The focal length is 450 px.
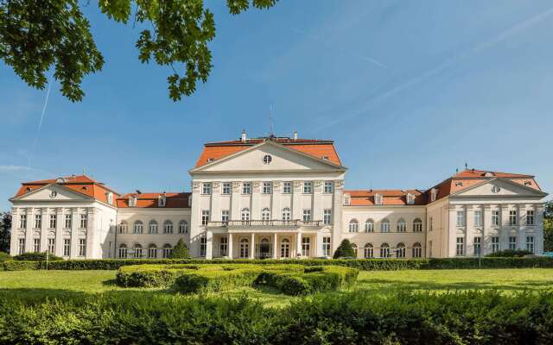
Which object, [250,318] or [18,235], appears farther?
[18,235]

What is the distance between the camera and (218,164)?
4619cm

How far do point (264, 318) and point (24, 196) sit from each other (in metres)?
50.1

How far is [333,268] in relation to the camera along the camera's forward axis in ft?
64.9

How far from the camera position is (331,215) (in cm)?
4419

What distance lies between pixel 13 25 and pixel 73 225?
4374cm

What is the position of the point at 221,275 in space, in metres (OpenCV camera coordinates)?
(-2.10, 3.95, 17.08)

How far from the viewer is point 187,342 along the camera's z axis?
6.25 m

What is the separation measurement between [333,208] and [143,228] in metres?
22.2

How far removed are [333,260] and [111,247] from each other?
98.0 feet

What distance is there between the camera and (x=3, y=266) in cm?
3384

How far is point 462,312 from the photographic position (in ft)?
21.1

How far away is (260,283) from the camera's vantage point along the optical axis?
65.2ft

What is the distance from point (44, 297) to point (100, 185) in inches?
1770

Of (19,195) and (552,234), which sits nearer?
(19,195)

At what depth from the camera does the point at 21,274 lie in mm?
28750

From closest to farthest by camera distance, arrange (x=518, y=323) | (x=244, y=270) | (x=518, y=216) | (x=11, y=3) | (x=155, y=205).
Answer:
(x=518, y=323)
(x=11, y=3)
(x=244, y=270)
(x=518, y=216)
(x=155, y=205)

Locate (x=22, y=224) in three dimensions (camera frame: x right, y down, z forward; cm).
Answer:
(-2749, 567, 4844)

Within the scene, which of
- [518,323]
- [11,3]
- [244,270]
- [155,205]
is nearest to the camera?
[518,323]

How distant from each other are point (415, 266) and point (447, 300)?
25734 mm

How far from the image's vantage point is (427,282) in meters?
20.3

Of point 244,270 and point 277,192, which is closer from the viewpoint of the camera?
point 244,270

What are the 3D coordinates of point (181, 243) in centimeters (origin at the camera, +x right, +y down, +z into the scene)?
(-851, 642, 4022)
